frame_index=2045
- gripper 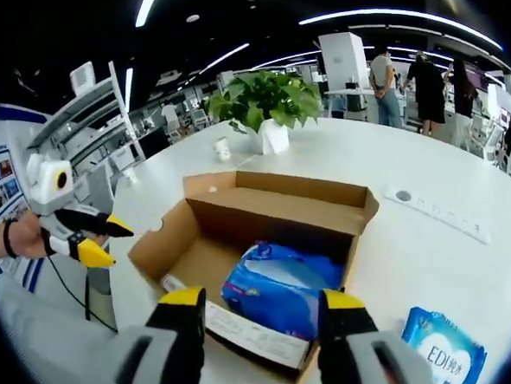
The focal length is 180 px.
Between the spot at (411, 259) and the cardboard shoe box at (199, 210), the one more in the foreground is the spot at (411, 259).
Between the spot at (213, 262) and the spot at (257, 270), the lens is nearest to the spot at (257, 270).
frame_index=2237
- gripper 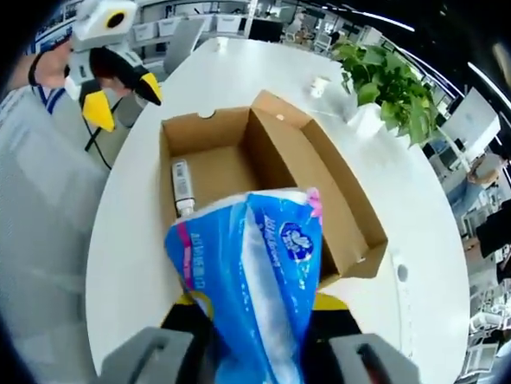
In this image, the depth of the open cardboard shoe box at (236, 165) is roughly 32.5 centimeters.
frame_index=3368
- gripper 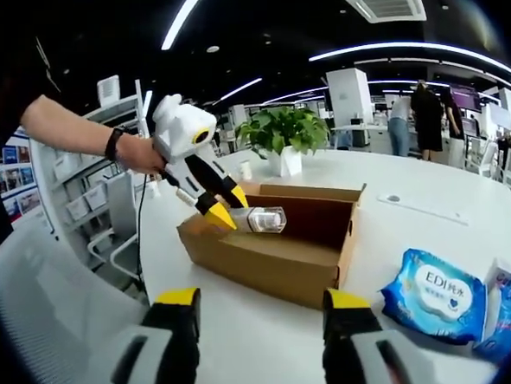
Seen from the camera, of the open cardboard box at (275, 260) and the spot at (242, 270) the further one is the spot at (242, 270).
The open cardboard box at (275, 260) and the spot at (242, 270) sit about 8.3 centimeters from each other.
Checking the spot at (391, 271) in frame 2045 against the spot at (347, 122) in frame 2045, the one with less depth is the spot at (391, 271) in frame 2045.
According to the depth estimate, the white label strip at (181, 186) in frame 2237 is 25.3 centimeters from the camera.
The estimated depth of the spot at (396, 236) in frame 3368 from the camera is 27.7 centimeters.
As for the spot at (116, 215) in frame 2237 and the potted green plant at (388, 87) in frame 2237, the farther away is the potted green plant at (388, 87) in frame 2237.
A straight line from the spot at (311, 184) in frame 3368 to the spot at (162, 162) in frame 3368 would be 50.3 centimeters long.
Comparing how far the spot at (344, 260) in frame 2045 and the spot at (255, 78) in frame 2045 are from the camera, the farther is the spot at (255, 78) in frame 2045.
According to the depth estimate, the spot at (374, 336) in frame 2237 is 4.4 centimeters from the camera.
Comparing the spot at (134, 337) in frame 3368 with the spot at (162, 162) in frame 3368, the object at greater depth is the spot at (162, 162) in frame 3368.
